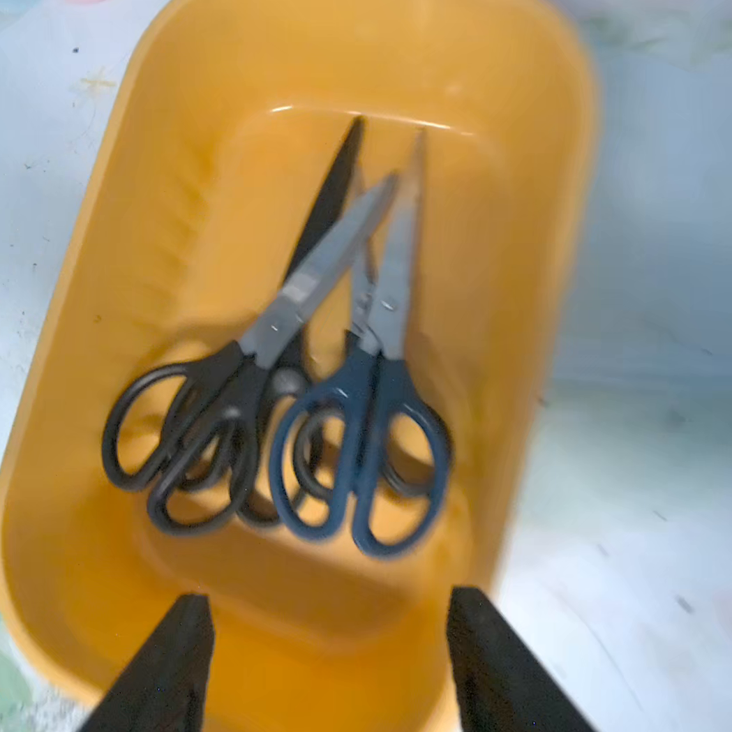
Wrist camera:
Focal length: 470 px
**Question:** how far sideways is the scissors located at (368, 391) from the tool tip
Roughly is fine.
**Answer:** Right: 2 centimetres.

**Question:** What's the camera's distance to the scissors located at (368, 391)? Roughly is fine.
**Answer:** 19 centimetres.

